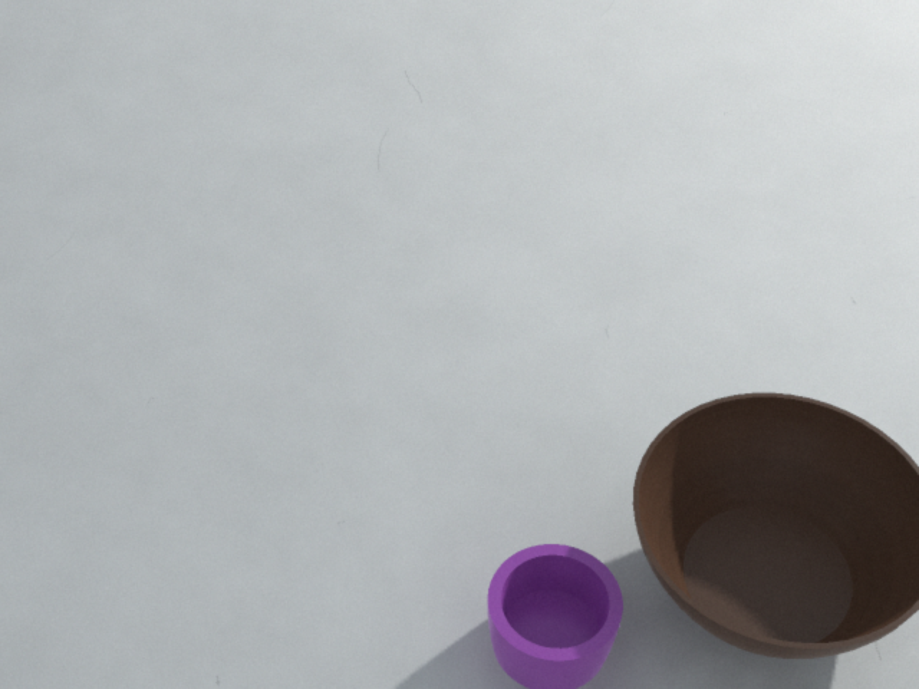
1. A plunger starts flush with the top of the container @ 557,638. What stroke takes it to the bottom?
20 mm
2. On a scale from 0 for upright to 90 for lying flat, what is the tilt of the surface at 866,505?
31 degrees
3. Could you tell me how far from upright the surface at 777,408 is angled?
15 degrees
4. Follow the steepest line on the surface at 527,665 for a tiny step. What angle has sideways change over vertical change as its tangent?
4 degrees
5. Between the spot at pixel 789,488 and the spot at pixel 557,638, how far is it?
108 mm
